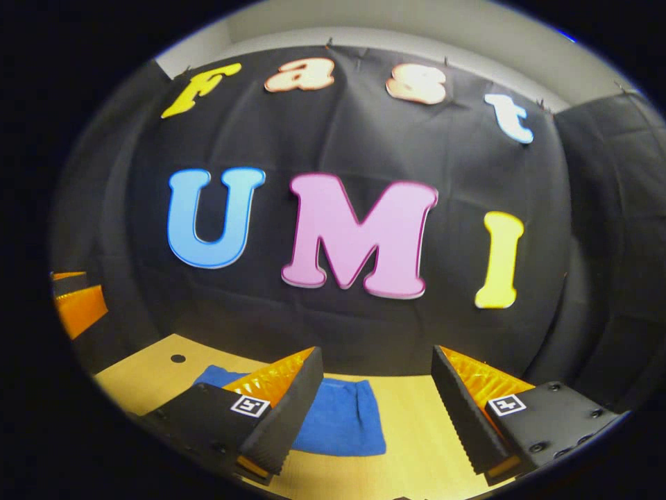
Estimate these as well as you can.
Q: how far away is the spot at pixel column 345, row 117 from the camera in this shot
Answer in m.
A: Roughly 0.518 m from the viewpoint.
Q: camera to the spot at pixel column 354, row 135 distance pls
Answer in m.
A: It's roughly 0.517 m from the lens.
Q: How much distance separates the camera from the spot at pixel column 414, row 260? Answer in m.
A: Close to 0.503 m.
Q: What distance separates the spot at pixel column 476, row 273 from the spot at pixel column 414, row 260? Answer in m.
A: 0.188 m
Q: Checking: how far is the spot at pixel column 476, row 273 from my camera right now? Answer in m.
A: Its depth is about 0.495 m.
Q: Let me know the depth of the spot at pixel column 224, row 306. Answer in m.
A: 0.553 m or so.
